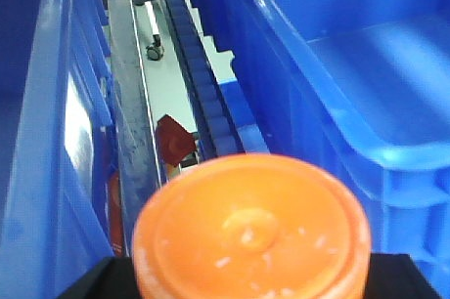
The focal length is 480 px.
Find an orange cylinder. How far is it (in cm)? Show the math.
Pixel: (251, 238)
Endpoints: (137, 279), (367, 279)
Apparent size = 367 − 137 = 230 px
Actual size ≈ 4.2 cm
Depth = focal length × actual size ÷ apparent size = 480 × 4.2 ÷ 230 = 8.8 cm
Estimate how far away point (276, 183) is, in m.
0.102
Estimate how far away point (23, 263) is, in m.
0.179
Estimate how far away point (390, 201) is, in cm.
23.8
